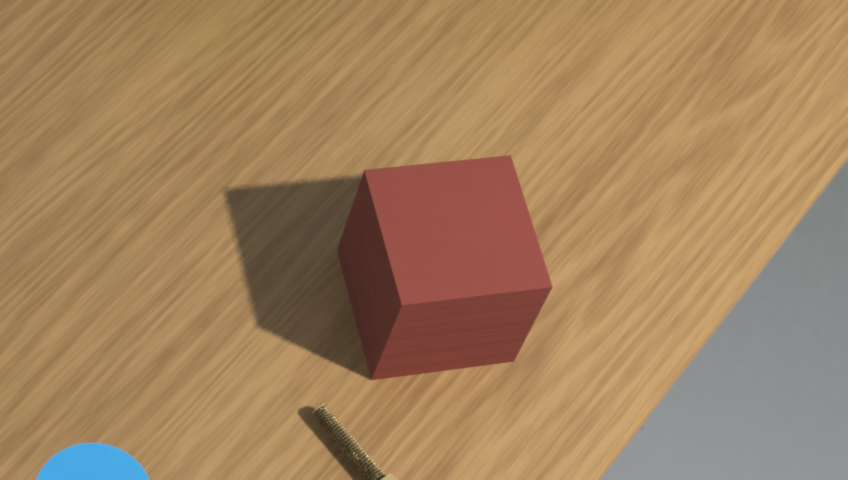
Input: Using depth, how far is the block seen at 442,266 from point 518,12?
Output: 16.8 centimeters
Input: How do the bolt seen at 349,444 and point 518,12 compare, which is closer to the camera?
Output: the bolt seen at 349,444
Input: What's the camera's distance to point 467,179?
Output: 73.4 centimeters
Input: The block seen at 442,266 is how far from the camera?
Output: 71.4 centimeters
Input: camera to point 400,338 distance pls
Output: 72.4 centimeters
